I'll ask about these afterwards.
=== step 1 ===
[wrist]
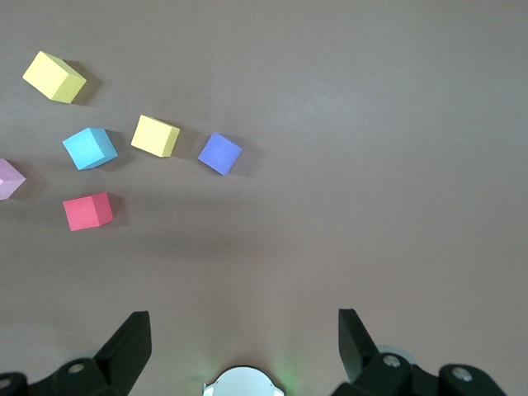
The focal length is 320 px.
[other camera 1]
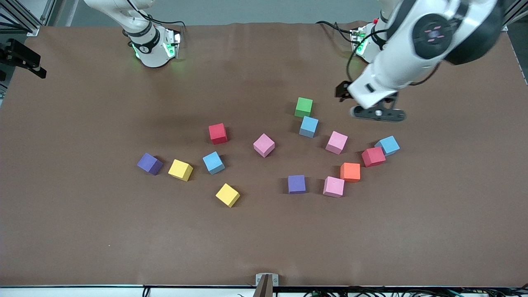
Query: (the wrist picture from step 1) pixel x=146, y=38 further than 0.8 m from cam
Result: No.
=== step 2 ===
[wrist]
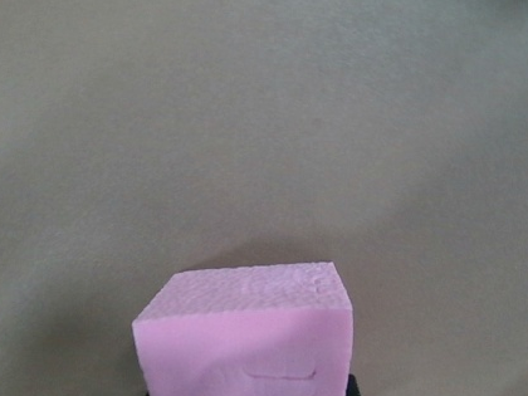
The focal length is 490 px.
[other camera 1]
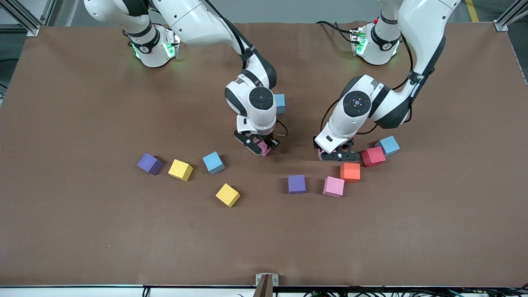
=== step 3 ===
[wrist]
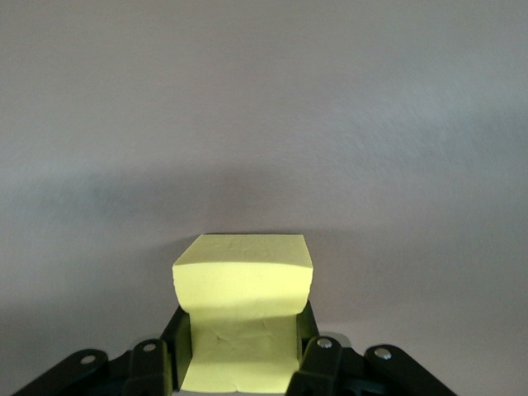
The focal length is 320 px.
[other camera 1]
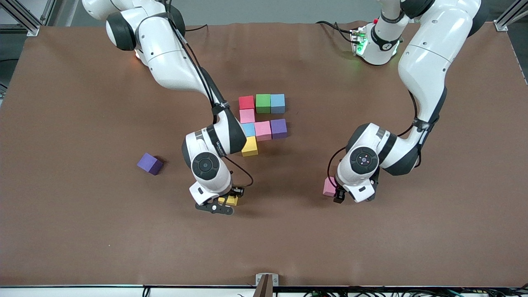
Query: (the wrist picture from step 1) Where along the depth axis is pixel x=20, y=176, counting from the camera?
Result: Around 0.655 m.
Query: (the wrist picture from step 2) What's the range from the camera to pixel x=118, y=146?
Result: Around 0.183 m.
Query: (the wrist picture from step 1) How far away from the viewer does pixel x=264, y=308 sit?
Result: Around 0.714 m.
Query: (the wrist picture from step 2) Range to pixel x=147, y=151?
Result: Around 0.183 m.
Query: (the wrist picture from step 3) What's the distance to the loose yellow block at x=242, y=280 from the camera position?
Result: Around 0.135 m.
